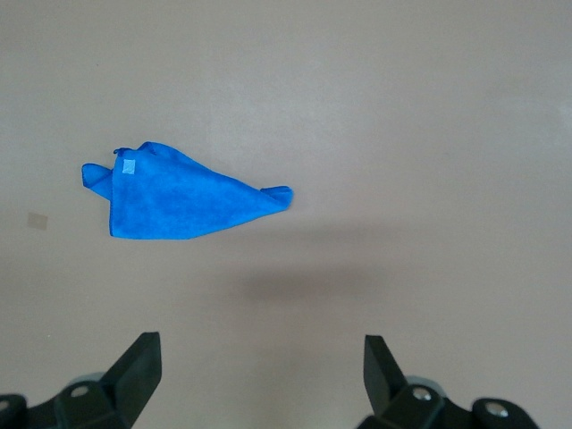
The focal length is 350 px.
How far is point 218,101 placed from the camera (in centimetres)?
52.4

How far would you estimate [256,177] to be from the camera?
1.777ft

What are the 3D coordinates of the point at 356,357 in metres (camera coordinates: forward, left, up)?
(0.583, -0.115, -0.241)

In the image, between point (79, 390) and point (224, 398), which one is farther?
point (224, 398)

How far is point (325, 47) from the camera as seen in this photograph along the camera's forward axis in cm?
51.4

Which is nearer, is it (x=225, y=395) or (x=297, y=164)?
(x=297, y=164)

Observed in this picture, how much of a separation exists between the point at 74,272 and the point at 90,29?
0.375m

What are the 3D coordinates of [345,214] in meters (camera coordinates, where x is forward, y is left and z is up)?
(0.550, -0.091, 0.002)

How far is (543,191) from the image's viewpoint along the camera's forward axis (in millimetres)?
549

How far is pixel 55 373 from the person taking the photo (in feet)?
1.901

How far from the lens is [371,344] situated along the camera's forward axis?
0.138 meters

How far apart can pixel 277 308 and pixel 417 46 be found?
46.3 cm

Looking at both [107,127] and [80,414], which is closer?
[80,414]

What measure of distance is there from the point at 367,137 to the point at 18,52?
1.762 ft

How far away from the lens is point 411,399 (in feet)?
0.334

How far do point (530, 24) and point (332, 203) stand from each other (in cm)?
39.8

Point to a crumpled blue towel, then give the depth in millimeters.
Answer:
(180, 201), 533 millimeters

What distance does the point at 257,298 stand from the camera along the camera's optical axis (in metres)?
0.567
